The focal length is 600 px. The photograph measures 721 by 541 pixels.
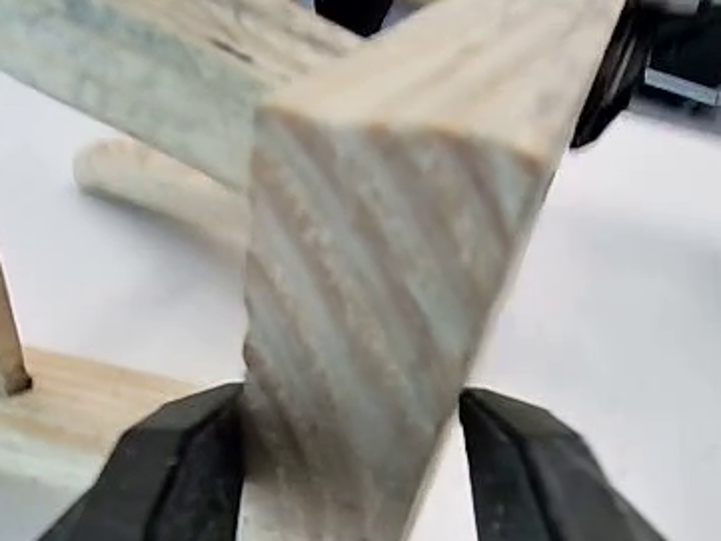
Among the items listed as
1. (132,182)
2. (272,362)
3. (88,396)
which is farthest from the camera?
(132,182)

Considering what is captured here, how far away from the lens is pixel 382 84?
0.249 feet

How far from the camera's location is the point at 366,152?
0.225 feet

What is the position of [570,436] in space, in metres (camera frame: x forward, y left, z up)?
(0.074, -0.026, -0.021)

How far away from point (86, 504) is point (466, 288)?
4.9 centimetres

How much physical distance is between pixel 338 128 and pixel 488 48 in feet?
0.109

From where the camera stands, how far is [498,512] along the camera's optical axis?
0.242 feet

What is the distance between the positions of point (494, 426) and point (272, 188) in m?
0.041

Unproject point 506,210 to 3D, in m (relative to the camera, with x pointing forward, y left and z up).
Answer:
(0.067, -0.016, 0.006)

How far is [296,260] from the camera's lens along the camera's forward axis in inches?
2.97

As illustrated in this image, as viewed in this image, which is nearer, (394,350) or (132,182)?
(394,350)

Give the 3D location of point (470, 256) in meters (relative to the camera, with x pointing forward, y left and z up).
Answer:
(0.070, -0.012, 0.001)

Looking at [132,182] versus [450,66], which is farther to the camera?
[132,182]

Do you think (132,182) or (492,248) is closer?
(492,248)

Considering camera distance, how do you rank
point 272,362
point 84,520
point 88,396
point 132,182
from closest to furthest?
point 84,520 → point 272,362 → point 88,396 → point 132,182

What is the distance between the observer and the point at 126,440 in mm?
72

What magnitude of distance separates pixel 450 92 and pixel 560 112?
0.045 feet

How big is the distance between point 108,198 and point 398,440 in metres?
0.307

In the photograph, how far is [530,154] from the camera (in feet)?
0.213

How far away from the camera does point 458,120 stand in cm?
6.8

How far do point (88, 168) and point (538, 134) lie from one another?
323mm

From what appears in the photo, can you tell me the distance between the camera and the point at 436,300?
0.238 ft

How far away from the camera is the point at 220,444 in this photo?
0.080 m
